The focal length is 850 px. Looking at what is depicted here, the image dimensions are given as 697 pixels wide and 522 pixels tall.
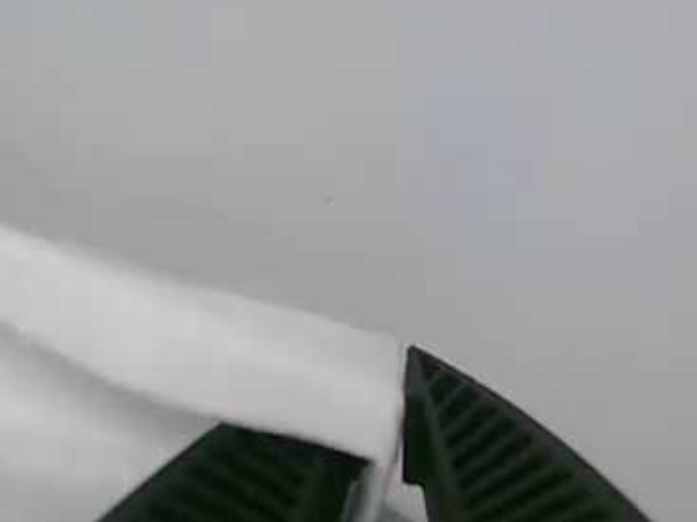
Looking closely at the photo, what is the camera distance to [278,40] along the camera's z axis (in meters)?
0.316

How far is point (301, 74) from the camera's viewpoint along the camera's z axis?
0.317 meters

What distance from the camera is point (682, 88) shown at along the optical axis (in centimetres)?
30.0

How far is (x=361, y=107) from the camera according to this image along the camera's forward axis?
0.316 m
